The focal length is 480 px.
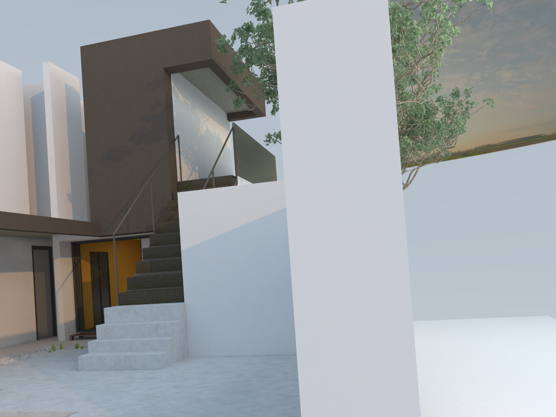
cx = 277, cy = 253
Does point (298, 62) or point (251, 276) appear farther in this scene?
point (251, 276)

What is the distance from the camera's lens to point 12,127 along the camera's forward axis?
9971 millimetres

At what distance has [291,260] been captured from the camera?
2042mm

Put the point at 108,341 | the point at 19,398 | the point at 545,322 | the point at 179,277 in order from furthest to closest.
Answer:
the point at 545,322 > the point at 179,277 > the point at 108,341 > the point at 19,398

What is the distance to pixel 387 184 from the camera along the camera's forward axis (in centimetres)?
195

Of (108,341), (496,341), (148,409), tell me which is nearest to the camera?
(148,409)

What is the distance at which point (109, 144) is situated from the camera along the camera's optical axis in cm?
926

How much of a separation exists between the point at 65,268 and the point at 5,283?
44.5 inches

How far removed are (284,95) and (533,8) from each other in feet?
60.7

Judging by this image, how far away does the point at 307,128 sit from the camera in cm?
203

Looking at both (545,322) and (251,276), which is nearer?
(251,276)

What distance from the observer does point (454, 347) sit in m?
9.74

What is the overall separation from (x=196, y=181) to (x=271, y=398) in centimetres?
579

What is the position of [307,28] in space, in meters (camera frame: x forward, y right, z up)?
(2.04, 0.13, 0.96)

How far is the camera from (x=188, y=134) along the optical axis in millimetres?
9883

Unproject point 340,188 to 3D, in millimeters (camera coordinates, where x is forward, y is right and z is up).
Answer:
(1994, 259, 271)

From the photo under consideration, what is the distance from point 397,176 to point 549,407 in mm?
5087

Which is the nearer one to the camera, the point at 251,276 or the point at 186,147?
the point at 251,276

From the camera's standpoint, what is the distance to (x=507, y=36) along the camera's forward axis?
17001 mm

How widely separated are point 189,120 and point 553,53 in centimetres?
1323

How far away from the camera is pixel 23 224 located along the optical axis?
24.5 ft

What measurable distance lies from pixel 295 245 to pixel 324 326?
36 cm

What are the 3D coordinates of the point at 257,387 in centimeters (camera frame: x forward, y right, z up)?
(453, -19, -127)
